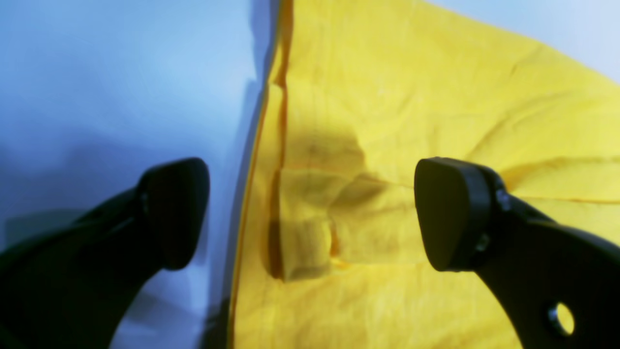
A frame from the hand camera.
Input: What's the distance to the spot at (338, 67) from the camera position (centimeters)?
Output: 13.6 cm or so.
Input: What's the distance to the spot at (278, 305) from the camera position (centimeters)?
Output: 12.8 cm or so.
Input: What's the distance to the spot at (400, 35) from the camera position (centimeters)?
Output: 14.8 cm or so.
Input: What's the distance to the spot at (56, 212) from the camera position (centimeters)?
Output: 10.6 cm or so.
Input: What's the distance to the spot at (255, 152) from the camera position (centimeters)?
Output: 12.4 cm or so.
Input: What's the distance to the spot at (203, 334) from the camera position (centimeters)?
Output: 12.5 cm or so.
